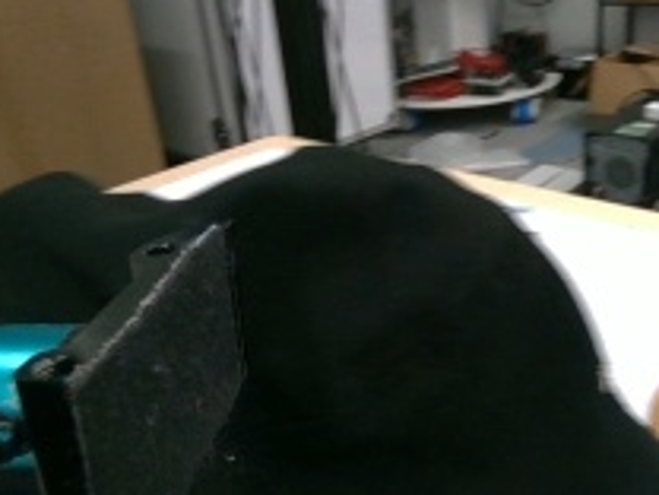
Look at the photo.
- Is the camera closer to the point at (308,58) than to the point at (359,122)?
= Yes
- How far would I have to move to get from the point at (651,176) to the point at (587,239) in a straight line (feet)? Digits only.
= 4.1
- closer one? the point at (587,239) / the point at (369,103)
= point at (587,239)
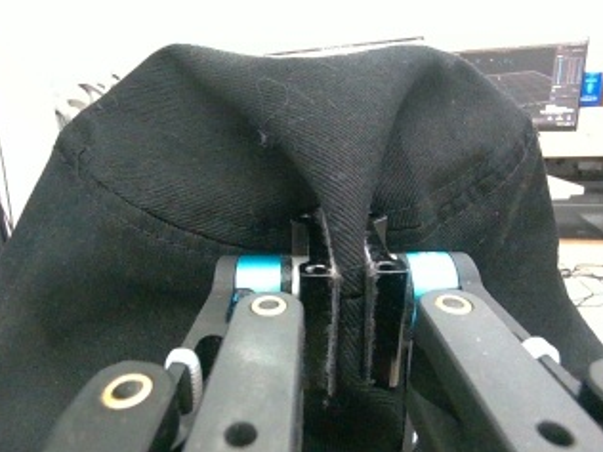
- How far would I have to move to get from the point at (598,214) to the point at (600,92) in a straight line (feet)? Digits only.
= 2.2
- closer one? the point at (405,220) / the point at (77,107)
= point at (405,220)
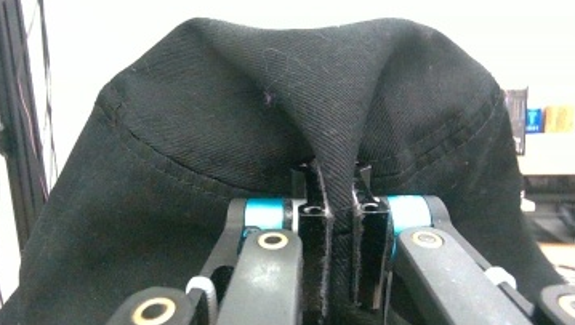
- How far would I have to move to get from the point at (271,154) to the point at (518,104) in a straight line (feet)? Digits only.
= 6.0
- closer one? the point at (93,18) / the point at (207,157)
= point at (207,157)
